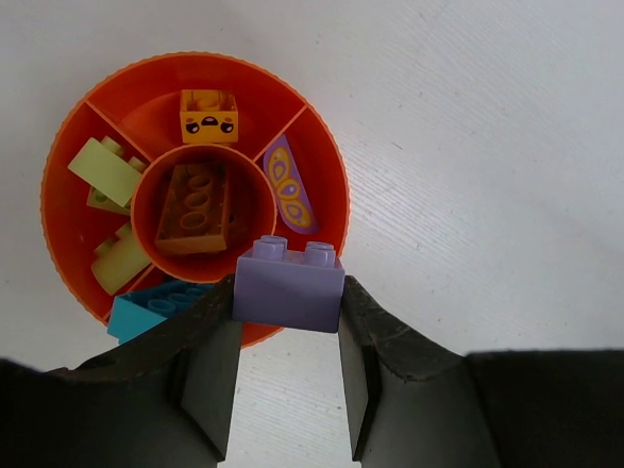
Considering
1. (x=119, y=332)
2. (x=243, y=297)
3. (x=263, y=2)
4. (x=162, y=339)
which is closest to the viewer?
(x=162, y=339)

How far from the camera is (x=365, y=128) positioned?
0.317 m

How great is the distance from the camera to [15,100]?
0.845 feet

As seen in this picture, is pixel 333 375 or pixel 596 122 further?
pixel 596 122

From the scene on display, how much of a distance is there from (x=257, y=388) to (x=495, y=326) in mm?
214

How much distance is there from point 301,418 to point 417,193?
0.204m

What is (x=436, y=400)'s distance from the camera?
0.045m

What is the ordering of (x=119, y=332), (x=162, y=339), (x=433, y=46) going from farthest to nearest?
(x=433, y=46) > (x=119, y=332) > (x=162, y=339)

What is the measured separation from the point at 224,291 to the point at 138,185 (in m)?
0.070

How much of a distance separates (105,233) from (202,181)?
0.202 ft

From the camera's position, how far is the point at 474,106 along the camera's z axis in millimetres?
337

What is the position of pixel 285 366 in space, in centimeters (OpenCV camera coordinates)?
(-2.1, 10.4, 32.5)

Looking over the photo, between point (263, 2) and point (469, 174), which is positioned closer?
point (263, 2)

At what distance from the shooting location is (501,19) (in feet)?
1.092

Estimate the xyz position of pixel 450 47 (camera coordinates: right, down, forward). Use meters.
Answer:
(0.108, -0.145, 0.325)

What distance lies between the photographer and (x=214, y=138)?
222 mm

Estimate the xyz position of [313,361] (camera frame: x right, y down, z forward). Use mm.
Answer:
(1, 101, 330)

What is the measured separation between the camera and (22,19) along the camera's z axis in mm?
253

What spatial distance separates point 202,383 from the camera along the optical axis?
0.288 feet

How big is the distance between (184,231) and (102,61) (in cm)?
15.7

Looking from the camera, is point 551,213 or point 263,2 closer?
point 263,2

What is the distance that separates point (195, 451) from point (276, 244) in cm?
6.1

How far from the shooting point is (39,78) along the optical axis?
0.259 metres
